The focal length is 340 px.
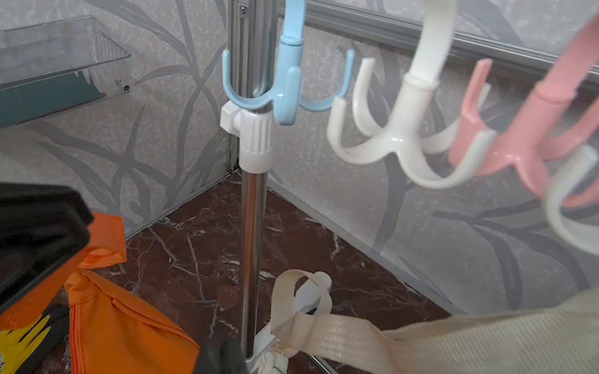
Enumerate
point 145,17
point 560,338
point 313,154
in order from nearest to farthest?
point 560,338, point 145,17, point 313,154

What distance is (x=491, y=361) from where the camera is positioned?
0.510ft

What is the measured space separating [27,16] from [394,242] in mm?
712

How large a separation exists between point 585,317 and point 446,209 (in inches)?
19.51

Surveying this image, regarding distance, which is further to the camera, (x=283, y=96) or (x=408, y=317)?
(x=408, y=317)

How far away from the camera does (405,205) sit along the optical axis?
0.666 m

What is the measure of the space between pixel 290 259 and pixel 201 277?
174mm

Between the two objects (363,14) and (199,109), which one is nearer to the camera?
(363,14)

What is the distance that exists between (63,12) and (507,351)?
1.870ft

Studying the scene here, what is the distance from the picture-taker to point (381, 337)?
19.7 centimetres

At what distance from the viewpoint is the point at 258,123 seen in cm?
25.0

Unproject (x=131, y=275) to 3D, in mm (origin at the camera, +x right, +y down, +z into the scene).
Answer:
(-310, 154, 582)

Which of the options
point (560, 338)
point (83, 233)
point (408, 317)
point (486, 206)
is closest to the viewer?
point (83, 233)

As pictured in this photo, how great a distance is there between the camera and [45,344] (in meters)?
0.444

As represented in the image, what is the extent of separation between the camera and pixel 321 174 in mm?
753

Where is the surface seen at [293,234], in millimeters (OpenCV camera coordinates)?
(-18, 89, 724)

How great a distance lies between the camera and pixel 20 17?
37.1 cm

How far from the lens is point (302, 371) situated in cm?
53.7

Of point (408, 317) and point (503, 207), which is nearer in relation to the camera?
point (503, 207)

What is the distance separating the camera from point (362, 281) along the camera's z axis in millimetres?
671

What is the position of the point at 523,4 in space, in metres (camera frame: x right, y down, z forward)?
(0.250, -0.199, 0.451)

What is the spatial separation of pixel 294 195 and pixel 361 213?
0.157m

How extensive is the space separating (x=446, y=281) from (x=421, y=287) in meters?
0.041
